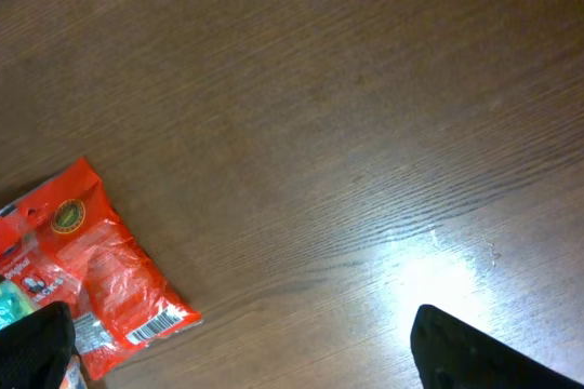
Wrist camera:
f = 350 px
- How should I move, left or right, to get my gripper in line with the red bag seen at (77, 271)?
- I'd say left.
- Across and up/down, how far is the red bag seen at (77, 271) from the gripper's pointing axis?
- Go 12.8 cm to the left and 9.6 cm down.
